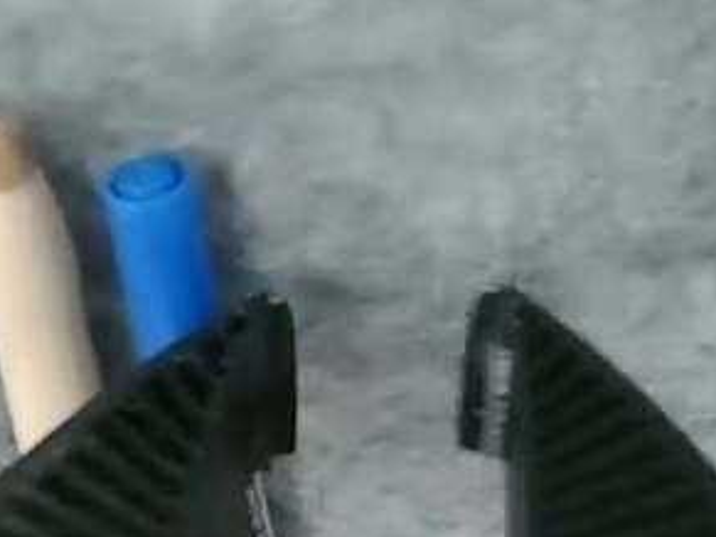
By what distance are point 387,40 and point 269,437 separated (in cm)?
4.6

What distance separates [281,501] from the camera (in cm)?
14.9

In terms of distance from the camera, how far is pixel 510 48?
0.10 meters

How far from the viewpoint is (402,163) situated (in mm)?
113

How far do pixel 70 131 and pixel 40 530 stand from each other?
39 millimetres

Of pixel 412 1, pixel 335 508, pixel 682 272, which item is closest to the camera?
pixel 412 1

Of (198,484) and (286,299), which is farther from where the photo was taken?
(286,299)

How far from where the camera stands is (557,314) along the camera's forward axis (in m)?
0.13

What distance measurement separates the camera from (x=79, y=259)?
123mm

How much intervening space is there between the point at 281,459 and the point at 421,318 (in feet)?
0.10

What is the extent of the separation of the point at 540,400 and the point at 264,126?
1.49 inches

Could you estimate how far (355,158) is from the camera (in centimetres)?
11.3

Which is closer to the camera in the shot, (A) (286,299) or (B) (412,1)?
(B) (412,1)

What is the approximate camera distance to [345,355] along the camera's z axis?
13.1 centimetres

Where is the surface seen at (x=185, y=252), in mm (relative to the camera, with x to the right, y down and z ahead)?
(-18, -2, 114)

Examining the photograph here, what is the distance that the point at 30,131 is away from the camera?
112 millimetres

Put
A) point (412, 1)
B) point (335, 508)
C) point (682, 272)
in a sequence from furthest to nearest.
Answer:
1. point (335, 508)
2. point (682, 272)
3. point (412, 1)

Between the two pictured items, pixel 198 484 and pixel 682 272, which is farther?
pixel 682 272

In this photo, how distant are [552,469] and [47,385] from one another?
5.6 centimetres

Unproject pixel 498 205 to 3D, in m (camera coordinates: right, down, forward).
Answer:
(0.015, -0.007, 0.117)

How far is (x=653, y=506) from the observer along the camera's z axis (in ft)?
0.32

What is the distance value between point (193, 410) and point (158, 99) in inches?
1.19

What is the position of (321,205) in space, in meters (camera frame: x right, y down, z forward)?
(-0.004, -0.007, 0.117)
